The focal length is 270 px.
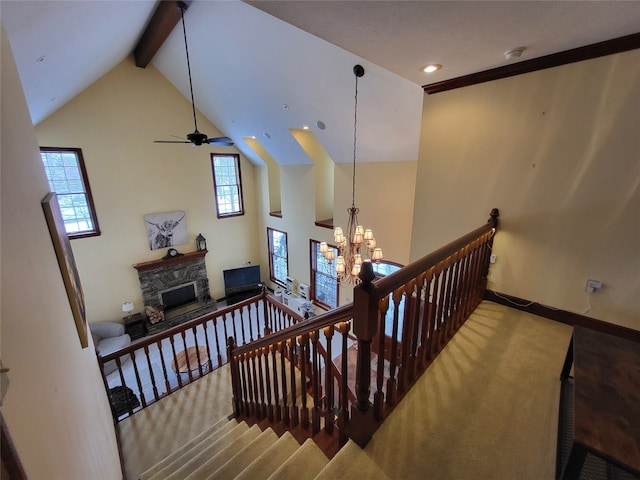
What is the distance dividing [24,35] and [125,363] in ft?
18.4

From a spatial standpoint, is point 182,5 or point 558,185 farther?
point 182,5

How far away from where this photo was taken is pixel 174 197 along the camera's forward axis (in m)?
7.03

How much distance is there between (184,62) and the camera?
5.30 m

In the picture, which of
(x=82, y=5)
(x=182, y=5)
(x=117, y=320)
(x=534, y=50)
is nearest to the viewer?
(x=534, y=50)

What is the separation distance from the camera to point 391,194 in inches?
201

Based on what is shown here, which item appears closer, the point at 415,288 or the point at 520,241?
the point at 415,288

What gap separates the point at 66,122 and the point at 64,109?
0.78ft

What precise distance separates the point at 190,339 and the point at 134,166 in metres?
4.25

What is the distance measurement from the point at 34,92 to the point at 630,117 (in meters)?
6.16

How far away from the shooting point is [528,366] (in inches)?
80.0

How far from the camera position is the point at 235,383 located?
299 centimetres

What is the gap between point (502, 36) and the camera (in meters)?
1.71

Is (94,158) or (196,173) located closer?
(94,158)

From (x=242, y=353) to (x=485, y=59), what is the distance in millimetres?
3285

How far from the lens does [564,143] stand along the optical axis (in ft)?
7.31

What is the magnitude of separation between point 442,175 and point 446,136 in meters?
0.40

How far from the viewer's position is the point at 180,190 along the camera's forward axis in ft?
23.3

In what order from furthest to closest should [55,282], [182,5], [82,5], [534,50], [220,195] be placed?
[220,195] > [182,5] > [82,5] > [534,50] > [55,282]

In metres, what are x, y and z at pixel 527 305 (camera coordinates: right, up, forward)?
(2.05, -0.65, 2.69)

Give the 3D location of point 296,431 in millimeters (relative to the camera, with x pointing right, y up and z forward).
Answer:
(-183, -1491, 2117)

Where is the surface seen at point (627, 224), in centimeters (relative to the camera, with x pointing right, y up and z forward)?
(234, 12, 207)

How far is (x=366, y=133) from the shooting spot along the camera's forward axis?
449cm
